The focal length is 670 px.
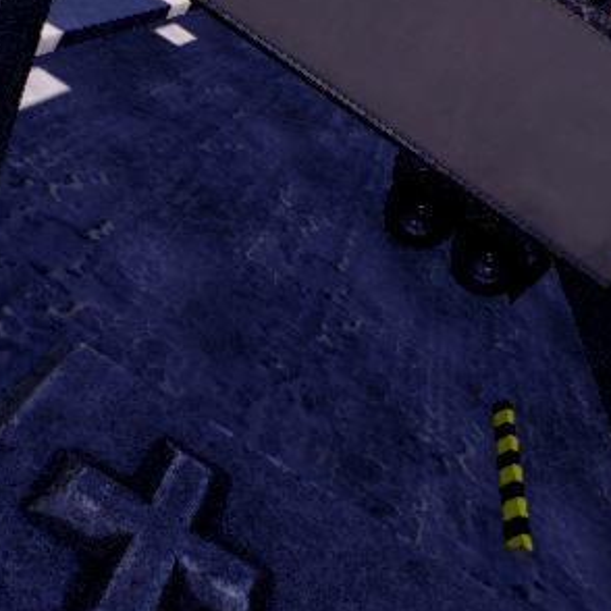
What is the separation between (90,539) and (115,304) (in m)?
4.57

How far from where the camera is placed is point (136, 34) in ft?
35.5

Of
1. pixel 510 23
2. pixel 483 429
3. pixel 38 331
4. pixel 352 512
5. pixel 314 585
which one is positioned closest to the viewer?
pixel 314 585

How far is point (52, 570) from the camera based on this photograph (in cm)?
133

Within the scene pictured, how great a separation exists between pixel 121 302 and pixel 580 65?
666 centimetres

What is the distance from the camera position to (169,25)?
12079mm

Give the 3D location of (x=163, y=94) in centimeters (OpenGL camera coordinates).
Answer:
(-219, 320, -962)

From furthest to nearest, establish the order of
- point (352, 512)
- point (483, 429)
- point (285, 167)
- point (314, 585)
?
1. point (285, 167)
2. point (483, 429)
3. point (352, 512)
4. point (314, 585)

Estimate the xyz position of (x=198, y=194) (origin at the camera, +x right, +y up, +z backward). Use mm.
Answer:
(-1363, 1395, -8035)

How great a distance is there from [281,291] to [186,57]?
237 inches

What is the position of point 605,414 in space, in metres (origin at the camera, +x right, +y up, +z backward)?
(4.14, -1.48, -10.08)

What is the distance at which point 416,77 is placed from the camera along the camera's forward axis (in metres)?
9.14

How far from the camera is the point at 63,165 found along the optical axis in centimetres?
683

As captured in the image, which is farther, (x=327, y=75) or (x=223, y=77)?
(x=223, y=77)

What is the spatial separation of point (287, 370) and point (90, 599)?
5.24 m

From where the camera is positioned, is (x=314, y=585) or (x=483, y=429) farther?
(x=483, y=429)

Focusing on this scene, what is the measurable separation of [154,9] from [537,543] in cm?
949

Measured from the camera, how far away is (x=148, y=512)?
58.3 inches

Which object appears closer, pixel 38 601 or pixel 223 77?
pixel 38 601

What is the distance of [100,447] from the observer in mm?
1601

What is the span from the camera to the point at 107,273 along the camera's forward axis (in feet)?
19.7

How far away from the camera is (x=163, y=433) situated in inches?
68.4

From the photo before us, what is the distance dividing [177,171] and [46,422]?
6.96 meters
